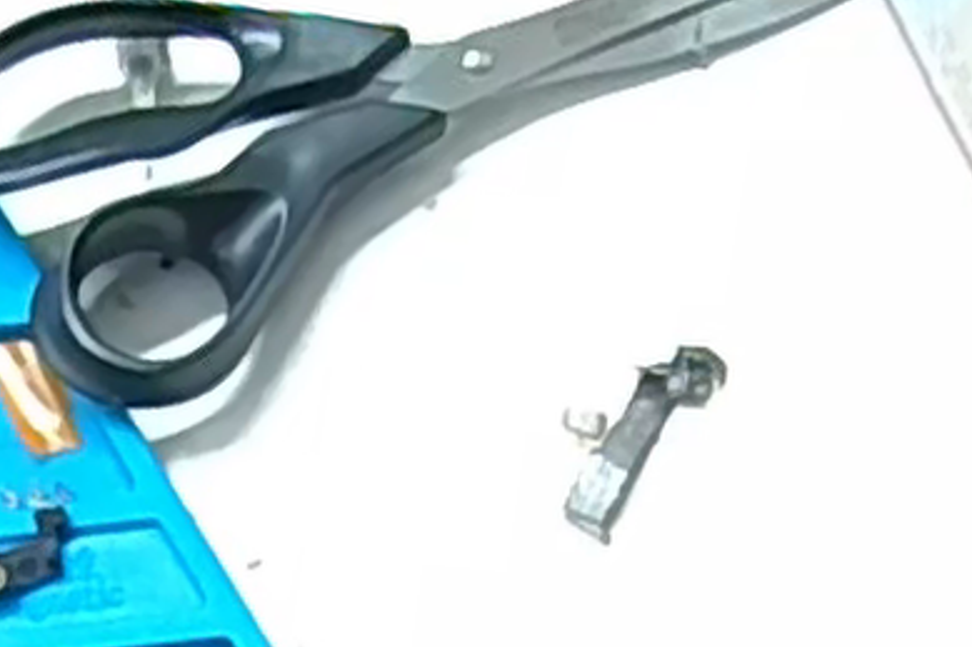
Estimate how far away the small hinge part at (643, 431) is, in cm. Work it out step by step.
Edge pixels: (704, 346), (571, 526)
Physical size ~ 3.9 cm
Apparent size = sqrt((704 - 571)**2 + (526 - 346)**2) = 224 px
Focal length ~ 1730 px
Distance from the camera = focal length * physical size / apparent size = 1730 * 3.9 / 224 = 30.1 cm
